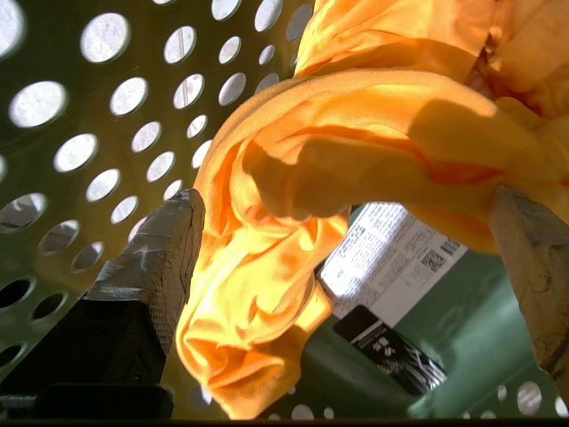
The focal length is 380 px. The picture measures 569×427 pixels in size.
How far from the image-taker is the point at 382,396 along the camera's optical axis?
321 mm

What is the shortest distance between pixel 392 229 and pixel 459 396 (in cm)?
15.0

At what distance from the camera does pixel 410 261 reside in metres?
0.262

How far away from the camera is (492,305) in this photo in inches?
10.02

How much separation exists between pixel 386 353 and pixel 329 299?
6.6cm

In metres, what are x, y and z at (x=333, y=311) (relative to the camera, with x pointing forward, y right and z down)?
(0.303, 0.039, 0.078)

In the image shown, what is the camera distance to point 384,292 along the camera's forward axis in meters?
0.280

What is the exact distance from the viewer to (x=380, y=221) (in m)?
0.252

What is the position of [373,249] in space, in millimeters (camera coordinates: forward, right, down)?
(267, 62, 26)

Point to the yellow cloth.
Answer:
(349,137)

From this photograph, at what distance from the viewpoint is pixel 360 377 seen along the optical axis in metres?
0.323

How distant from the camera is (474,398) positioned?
0.921ft

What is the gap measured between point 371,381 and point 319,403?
0.048 m

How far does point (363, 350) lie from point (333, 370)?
3.5 cm

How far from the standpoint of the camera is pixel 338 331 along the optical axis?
12.27 inches
